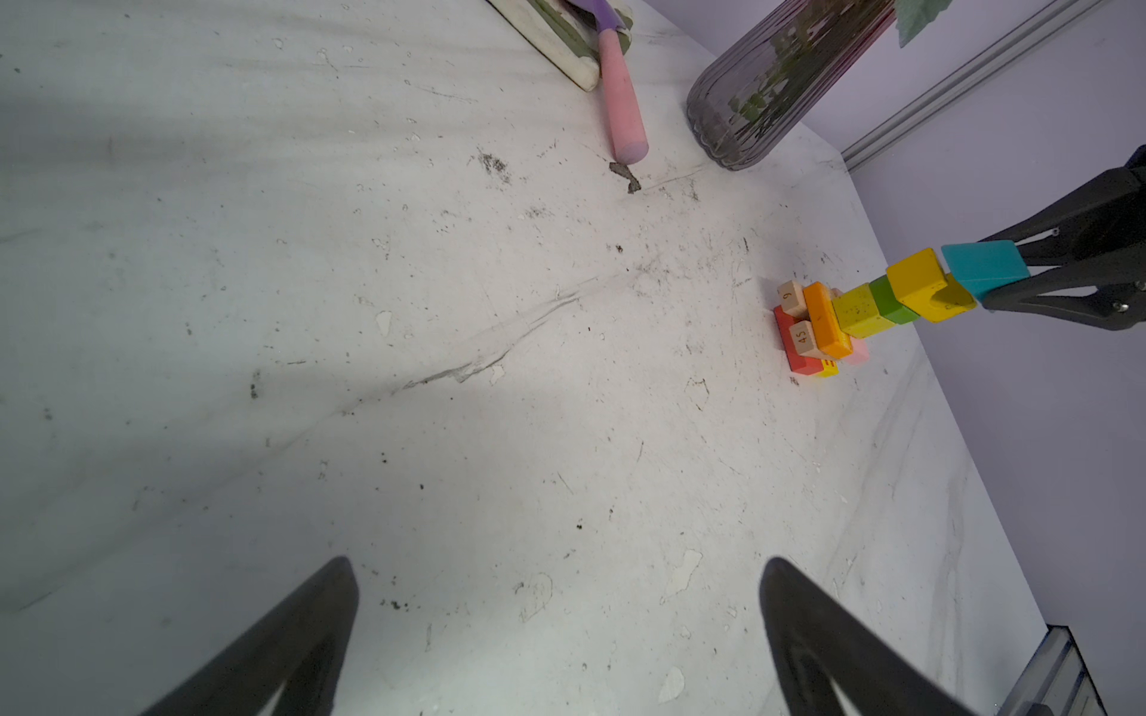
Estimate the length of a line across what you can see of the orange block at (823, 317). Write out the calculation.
Physical span ≈ 6.4 cm
Edge pixels: (809, 286), (841, 358)
Span in pixels = sqrt((841 - 809)^2 + (358 - 286)^2) = 79 px
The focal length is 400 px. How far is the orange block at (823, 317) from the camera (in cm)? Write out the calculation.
Depth = focal length * physical span / span in pixels = 400 * 6.4 / 79 = 32.4 cm
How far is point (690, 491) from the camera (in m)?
0.24
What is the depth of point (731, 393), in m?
0.30
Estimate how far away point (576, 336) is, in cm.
23.5
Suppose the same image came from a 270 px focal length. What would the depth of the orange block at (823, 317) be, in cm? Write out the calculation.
Depth = focal length * physical span / span in pixels = 270 * 6.4 / 79 = 21.9 cm
